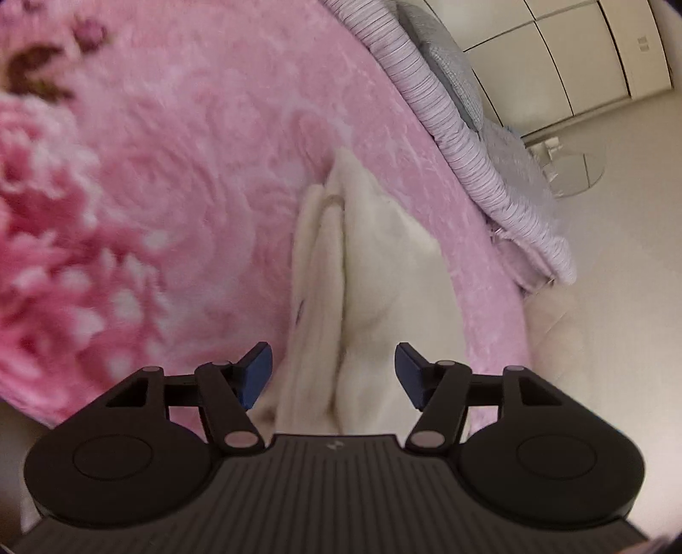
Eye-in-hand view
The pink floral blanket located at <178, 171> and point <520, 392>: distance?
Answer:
214 mm
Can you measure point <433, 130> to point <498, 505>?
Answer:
897 mm
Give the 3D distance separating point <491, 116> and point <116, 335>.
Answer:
2601 mm
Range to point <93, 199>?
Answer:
130 mm
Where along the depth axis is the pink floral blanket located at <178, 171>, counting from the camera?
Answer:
182 mm
